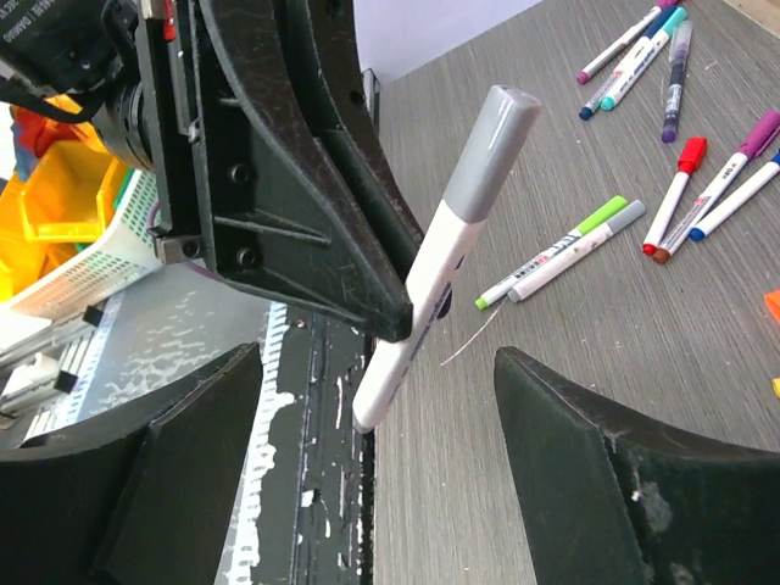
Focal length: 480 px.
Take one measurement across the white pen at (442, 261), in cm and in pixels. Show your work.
Physical size ≈ 1.1 cm
Endpoints: (419, 250), (458, 269)
Apparent size = √((458 − 419)² + (269 − 250)²) = 43 px
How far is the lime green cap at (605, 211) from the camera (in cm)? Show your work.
Physical size ≈ 4.0 cm
Endpoints: (580, 231), (623, 199)
Apparent size = √((623 − 580)² + (231 − 199)²) = 54 px
Distance = focal length × physical size / apparent size = 480 × 4.0 / 54 = 35.6 cm
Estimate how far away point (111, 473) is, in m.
0.07
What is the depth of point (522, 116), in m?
0.10
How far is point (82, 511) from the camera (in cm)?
6.1
